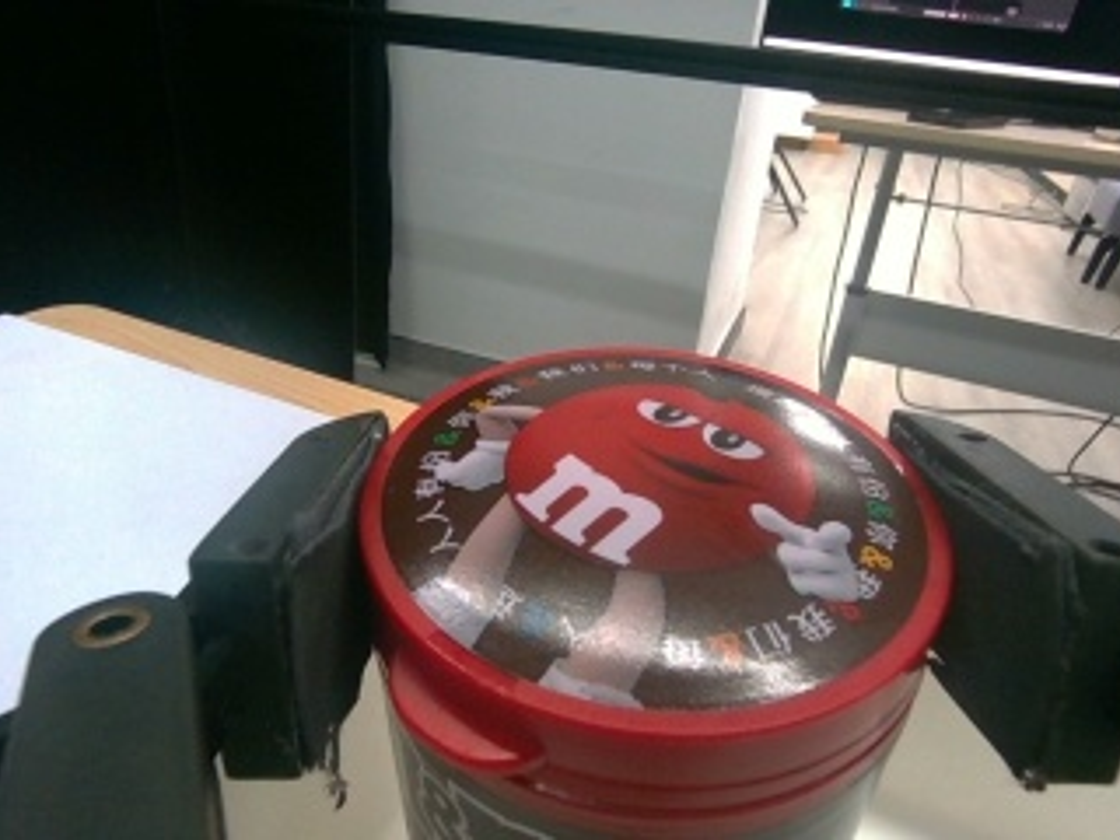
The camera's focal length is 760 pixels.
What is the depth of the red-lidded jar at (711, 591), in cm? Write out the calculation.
Real size ≈ 5.2 cm
Edge pixels: (376, 594), (950, 589)
Size in pixels = √((950 − 376)² + (594 − 589)²) = 574 px
Depth = focal length × real size / size in pixels = 760 × 5.2 / 574 = 6.9 cm
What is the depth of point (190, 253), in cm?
129.6
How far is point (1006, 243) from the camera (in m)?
3.668
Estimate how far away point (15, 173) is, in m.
1.002
